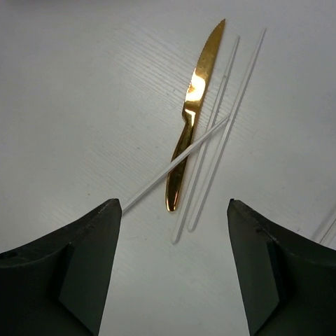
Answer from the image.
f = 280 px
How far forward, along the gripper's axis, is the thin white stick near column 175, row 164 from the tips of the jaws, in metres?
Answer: 0.107 metres more.
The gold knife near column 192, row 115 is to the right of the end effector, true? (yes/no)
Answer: yes
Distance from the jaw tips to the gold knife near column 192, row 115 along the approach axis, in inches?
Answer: 5.9 inches ahead.
